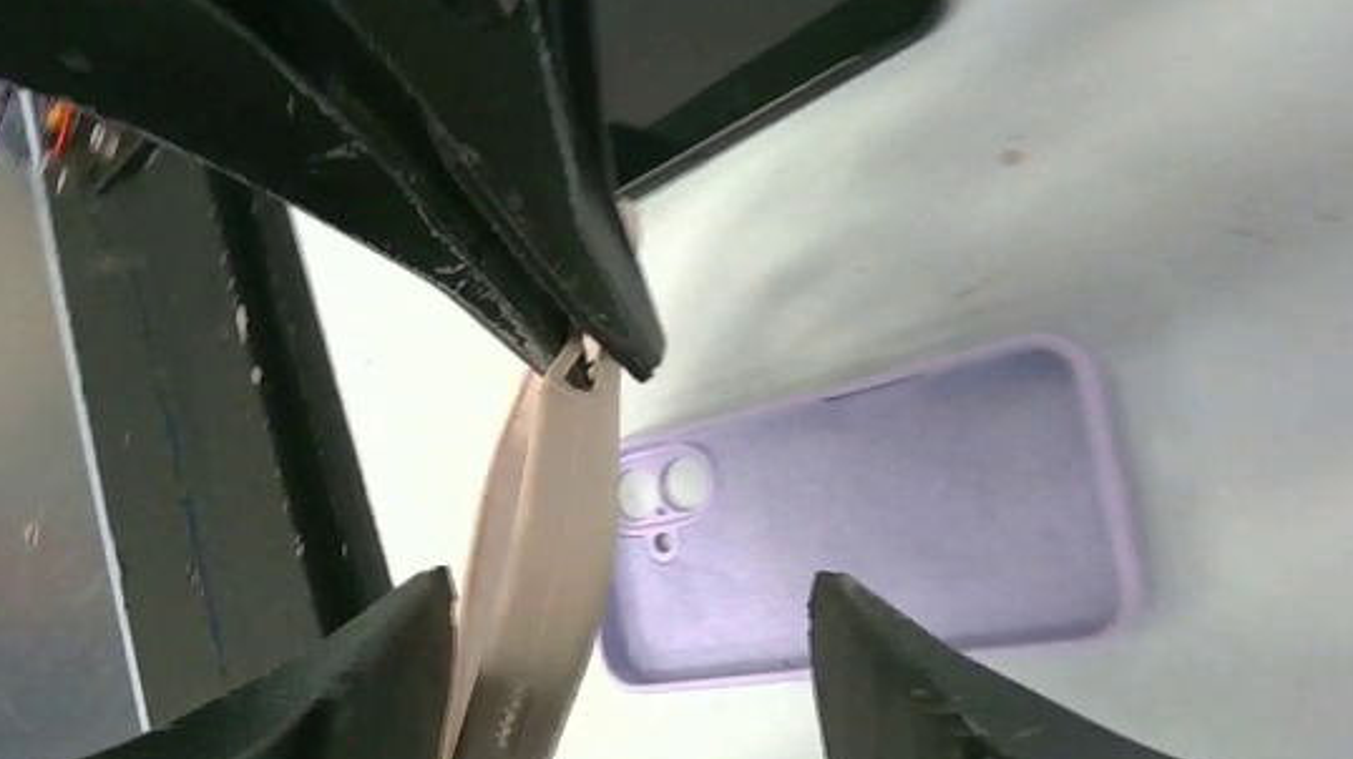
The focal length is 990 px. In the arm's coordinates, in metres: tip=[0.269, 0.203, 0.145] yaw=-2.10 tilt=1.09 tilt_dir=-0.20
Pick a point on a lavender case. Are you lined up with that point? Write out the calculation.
Lavender case: pixel (956, 481)
Spot straight below the gripper: (632, 592)
Offset right in the picture ≈ 0.017 m
Offset up in the picture ≈ 0.028 m
Picture right, in the arm's axes = (cos(yaw), sin(yaw)) = (cos(-2.10), sin(-2.10)) = (-0.505, -0.863)
Picture up, in the arm's axes = (-sin(yaw), cos(yaw)) = (0.863, -0.505)
Move = offset right · picture right + offset up · picture up = 0.017 · (-0.505, -0.863) + 0.028 · (0.863, -0.505) = (0.016, -0.029) m
Goal = tip + move = (0.269, 0.203) + (0.016, -0.029) = (0.285, 0.174) m
Distance to move = √(0.016² + (-0.029)²) = 0.033 m
Lined up (within 0.02 m)? 0.033 ≥ 0.02, so no
